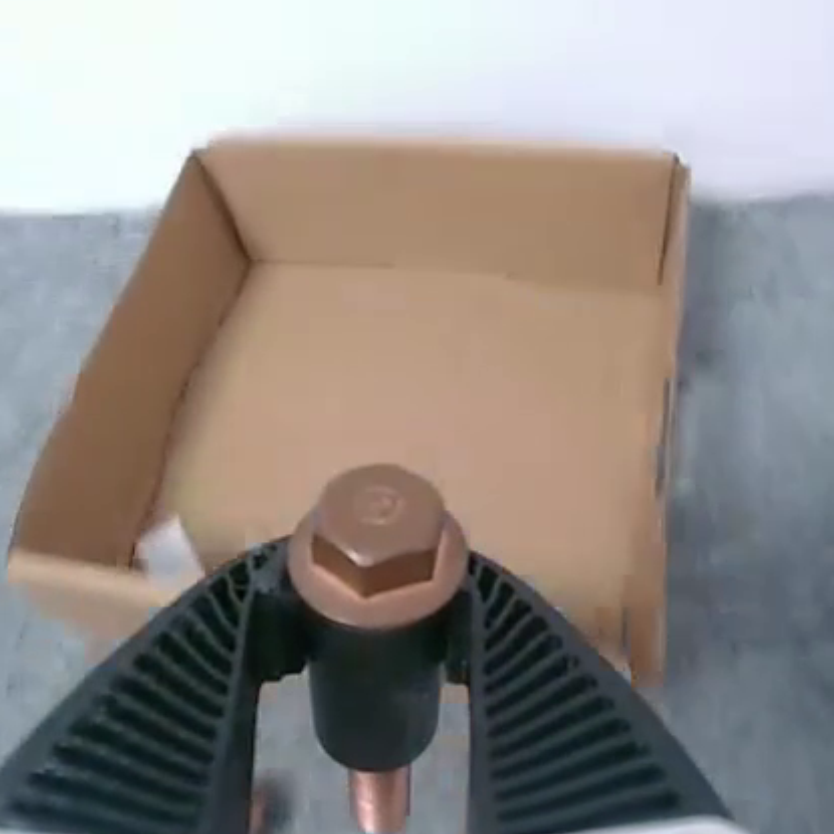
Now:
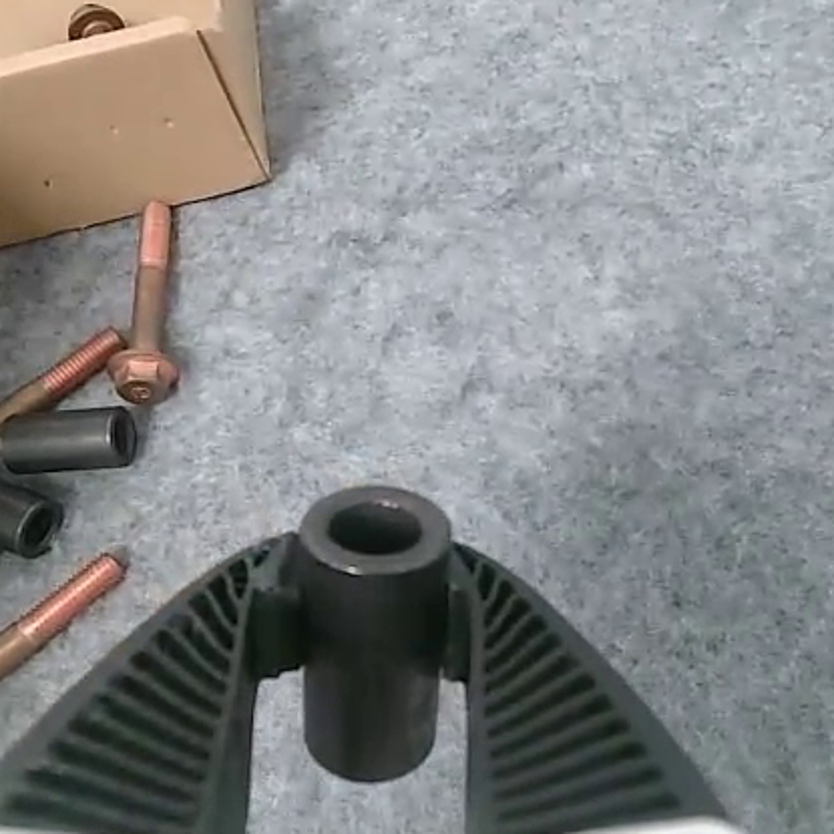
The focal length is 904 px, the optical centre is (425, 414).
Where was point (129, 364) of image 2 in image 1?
out of view
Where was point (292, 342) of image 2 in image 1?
out of view
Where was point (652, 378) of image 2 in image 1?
out of view
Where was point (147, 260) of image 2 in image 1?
hidden
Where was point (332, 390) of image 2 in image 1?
out of view
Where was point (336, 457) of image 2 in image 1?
out of view
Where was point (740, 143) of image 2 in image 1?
out of view
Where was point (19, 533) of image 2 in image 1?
out of view
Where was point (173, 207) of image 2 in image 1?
hidden
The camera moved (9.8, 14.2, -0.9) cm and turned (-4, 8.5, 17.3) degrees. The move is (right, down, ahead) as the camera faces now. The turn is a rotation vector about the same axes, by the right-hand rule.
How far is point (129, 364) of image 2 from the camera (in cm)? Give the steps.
In image 1: out of view, so can't triangulate
Depth by eye: about 26.7 cm
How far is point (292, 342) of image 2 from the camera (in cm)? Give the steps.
In image 1: out of view, so can't triangulate
Depth by eye: about 28.2 cm
